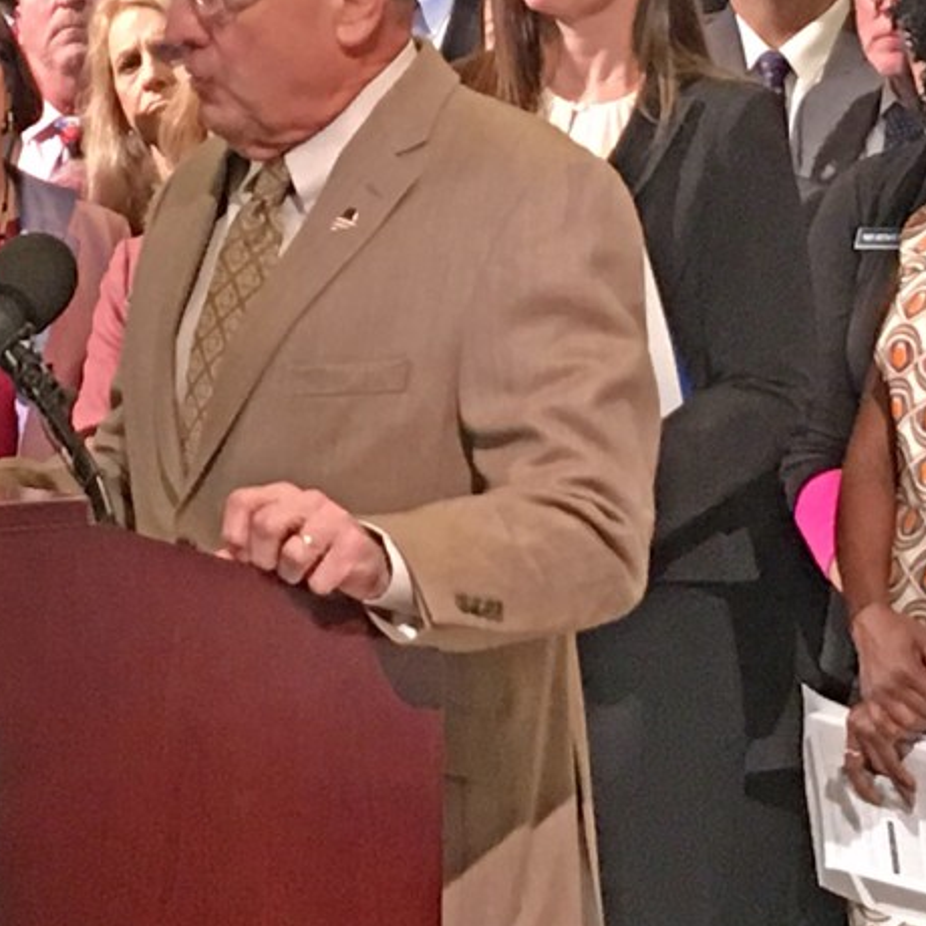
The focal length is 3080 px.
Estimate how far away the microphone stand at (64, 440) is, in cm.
204.1
